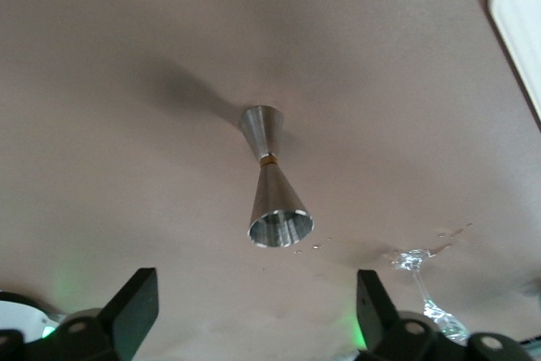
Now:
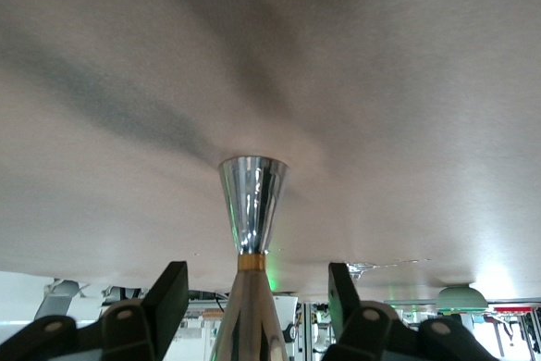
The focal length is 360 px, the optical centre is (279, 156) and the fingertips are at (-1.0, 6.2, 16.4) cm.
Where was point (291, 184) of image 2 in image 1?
[292, 132]
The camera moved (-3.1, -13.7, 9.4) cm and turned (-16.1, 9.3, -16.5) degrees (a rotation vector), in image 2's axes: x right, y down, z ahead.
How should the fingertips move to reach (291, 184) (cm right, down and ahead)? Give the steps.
Match in image 1: (292, 132)
Lens distortion: small
Without the rotation = (292, 132) rotated by (16.1, -9.3, 16.5) degrees = (255, 23)
Parallax in y = 23 − 184 = -161 px
Pixels from centre = 23 − 156 = -133 px
Depth = (focal length × move down − pixels from centre × move ahead) ÷ parallax = (360 × (-13.7) − (-133) × 9.4) ÷ (-161) = (-4932 − (-1250.2)) ÷ (-161) = -3681.8 ÷ (-161) = 22.9 cm
Right of the camera = (x − centre x) × depth ÷ focal length = (291 − 279) × 22.9 ÷ 360 = 0.8 cm
Down from the camera = (y − centre y) × depth ÷ focal length = (184 − 156) × 22.9 ÷ 360 = 1.8 cm
Offset = (right, down, depth) − fingertips = (0.8, 1.8, 22.9) − (-1.0, 6.2, 16.4) = (1.8, -4.4, 6.5) cm
Between the fingers? no
